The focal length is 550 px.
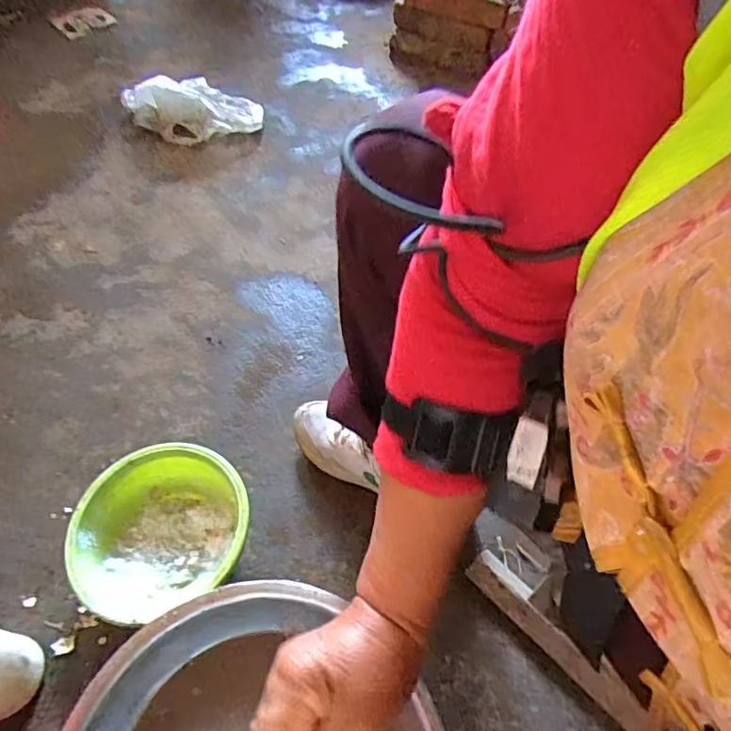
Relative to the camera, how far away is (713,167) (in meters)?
0.143

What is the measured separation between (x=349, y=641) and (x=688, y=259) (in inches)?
10.30

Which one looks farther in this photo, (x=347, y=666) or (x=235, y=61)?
(x=235, y=61)

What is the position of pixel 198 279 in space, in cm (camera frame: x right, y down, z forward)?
(-26.7, -13.8, 88.1)

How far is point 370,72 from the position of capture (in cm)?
123.1

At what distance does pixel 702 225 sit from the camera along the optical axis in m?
0.142

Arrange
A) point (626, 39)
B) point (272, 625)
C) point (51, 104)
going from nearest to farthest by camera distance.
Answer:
point (626, 39) → point (272, 625) → point (51, 104)

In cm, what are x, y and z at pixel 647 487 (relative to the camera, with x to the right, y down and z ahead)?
(8.3, 3.6, 16.3)

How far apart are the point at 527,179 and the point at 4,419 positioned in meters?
0.789

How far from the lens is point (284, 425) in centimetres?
73.9

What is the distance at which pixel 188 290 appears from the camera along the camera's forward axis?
87.1 centimetres

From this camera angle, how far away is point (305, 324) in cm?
83.5

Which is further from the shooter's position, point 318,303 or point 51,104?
point 51,104

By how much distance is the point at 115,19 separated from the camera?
1297 millimetres

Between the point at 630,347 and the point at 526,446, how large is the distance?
121 mm

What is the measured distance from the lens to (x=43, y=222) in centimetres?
95.5

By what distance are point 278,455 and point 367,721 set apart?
1.455ft

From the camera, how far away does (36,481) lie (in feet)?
2.313

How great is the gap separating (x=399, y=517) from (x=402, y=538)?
12 mm

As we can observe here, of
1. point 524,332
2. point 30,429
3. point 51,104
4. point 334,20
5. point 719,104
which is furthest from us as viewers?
point 334,20

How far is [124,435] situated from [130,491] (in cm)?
10.6

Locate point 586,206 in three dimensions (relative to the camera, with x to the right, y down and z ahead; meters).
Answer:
(0.079, -0.057, 0.197)

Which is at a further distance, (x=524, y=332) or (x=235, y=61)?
(x=235, y=61)
